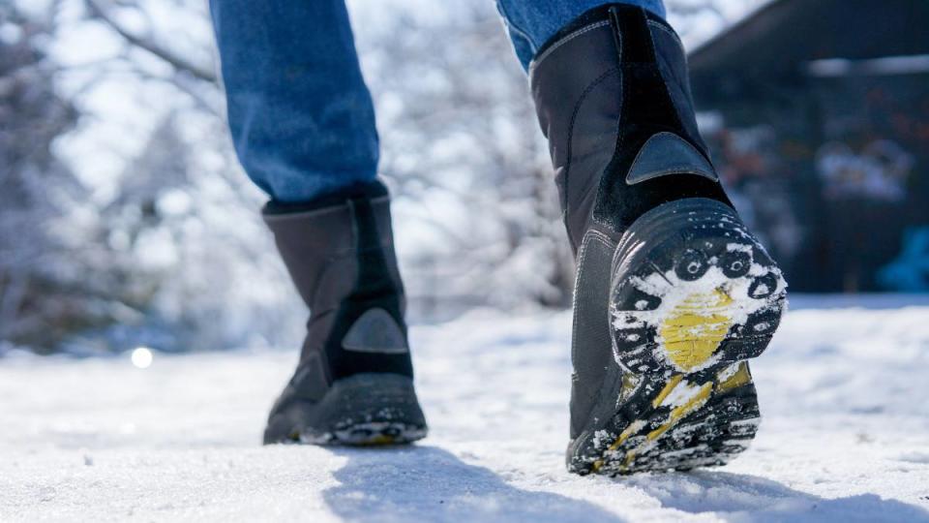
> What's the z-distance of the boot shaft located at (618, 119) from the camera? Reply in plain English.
Estimated at 0.813 metres.
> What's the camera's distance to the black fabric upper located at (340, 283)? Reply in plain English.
The black fabric upper located at (340, 283) sits about 1.043 metres away.
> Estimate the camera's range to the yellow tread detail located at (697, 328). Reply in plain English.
Estimated at 0.730 metres.
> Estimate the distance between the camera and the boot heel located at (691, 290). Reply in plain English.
Its depth is about 0.722 metres.
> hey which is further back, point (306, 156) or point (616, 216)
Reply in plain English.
The more distant is point (306, 156).
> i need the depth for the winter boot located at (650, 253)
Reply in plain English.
Close to 0.724 metres.
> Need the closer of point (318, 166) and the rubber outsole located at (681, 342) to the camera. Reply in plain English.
The rubber outsole located at (681, 342), by the look of it.
